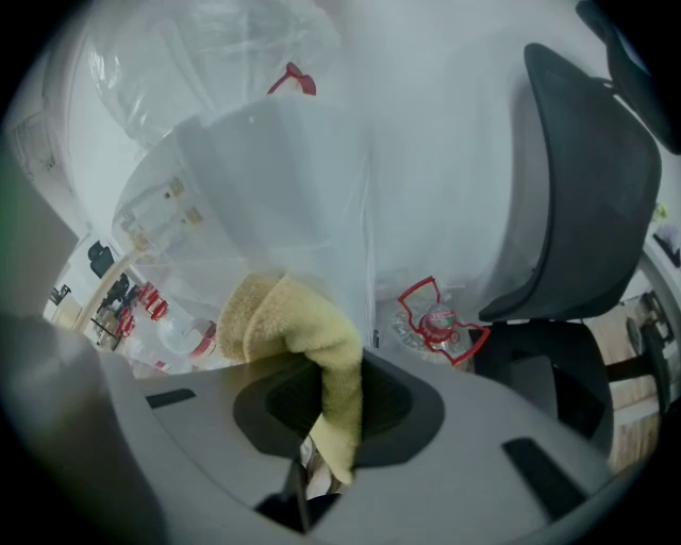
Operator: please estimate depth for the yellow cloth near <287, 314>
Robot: 0.080 metres
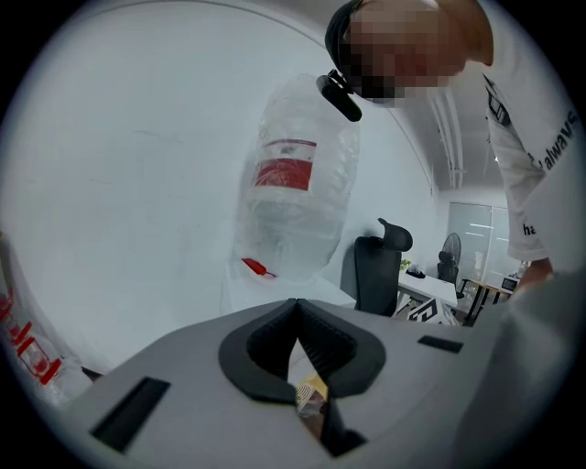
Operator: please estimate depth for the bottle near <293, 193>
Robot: 0.231 metres
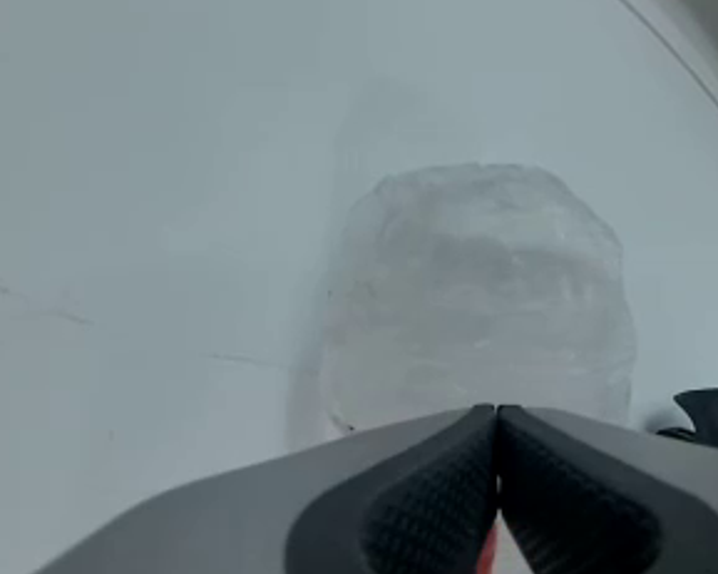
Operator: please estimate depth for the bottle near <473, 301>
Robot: 0.202 metres
